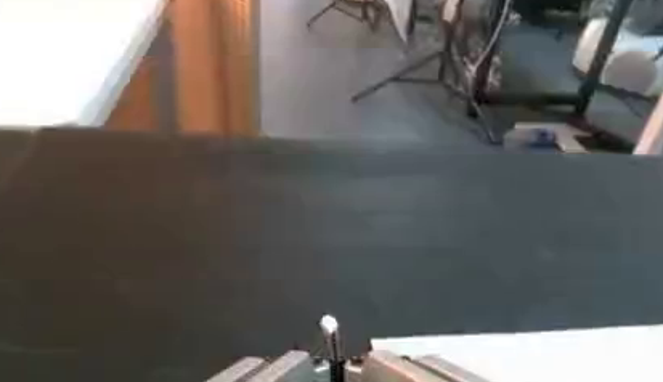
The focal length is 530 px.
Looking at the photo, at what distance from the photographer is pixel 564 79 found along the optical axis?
2.856m

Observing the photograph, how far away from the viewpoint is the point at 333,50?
289.5 centimetres

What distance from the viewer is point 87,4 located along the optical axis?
26.49 inches

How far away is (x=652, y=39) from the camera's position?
2.597m

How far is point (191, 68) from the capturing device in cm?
94.1

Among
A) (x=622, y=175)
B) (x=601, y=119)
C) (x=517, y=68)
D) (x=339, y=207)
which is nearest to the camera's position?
(x=339, y=207)

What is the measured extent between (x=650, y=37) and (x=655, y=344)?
9.147 feet

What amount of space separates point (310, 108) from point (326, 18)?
1265 mm

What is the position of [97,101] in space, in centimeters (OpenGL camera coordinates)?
(-21.0, 8.0, -46.7)

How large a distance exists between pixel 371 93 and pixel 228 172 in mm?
2136

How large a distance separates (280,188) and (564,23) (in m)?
3.852

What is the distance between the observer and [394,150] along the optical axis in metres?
0.429

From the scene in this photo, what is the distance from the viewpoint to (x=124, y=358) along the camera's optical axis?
24.4 cm

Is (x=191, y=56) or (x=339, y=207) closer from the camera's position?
(x=339, y=207)

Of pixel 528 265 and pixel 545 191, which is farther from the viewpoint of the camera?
pixel 545 191

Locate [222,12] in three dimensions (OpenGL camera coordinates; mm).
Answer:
(-174, 283, -844)

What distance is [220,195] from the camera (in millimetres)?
358

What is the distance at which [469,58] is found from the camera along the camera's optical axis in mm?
2375

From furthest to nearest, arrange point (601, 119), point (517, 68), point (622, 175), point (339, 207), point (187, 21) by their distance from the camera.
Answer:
point (517, 68)
point (601, 119)
point (187, 21)
point (622, 175)
point (339, 207)

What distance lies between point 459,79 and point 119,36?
1.996 meters

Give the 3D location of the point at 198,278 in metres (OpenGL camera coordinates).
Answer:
(-0.075, -0.049, -0.292)

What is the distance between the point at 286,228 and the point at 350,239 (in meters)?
0.041

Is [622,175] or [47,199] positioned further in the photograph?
[622,175]
